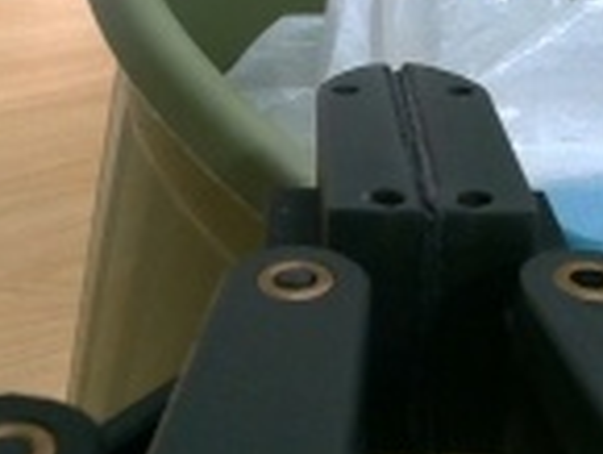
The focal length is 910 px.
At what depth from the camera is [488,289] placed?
0.087m

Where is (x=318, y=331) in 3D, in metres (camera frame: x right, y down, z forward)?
(0.001, 0.008, 0.070)

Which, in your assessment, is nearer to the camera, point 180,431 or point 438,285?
point 180,431

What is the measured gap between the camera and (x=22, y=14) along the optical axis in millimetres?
503

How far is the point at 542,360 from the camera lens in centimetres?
7.2

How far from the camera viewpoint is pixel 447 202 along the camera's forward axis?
0.086 meters

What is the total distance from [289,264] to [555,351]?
0.94 inches

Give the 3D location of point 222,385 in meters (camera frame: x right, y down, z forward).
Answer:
(-0.005, 0.011, 0.065)

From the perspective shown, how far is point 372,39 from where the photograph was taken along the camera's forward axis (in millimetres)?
154

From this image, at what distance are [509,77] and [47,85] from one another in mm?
360

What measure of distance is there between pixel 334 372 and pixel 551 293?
2.1cm

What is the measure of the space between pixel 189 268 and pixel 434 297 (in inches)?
3.43

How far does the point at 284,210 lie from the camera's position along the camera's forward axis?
9.7 centimetres

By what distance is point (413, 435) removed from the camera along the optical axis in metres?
0.091

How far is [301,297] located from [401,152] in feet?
0.091

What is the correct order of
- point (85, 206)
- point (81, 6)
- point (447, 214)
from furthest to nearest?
point (81, 6) > point (85, 206) > point (447, 214)

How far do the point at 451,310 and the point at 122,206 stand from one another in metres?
0.110

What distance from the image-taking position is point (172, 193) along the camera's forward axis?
0.164 meters

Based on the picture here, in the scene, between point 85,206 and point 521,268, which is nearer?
point 521,268

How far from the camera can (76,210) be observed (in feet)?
1.315

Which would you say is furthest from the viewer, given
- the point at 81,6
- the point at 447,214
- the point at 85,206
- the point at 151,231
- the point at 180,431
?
the point at 81,6

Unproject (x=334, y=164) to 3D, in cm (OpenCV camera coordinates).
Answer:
(0.4, -0.7, 9.4)

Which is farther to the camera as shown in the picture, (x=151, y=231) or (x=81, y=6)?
(x=81, y=6)
